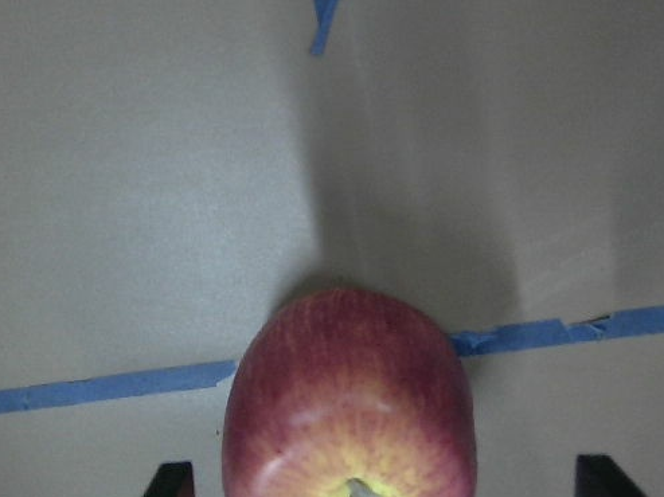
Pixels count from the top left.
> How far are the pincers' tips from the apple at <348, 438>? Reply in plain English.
The Euclidean distance from the gripper fingertips to the apple at <348, 438> is 1.9cm.
